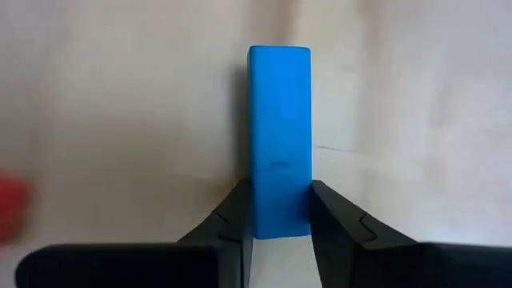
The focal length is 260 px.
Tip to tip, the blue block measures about 7 cm.
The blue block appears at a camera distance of 10 cm.
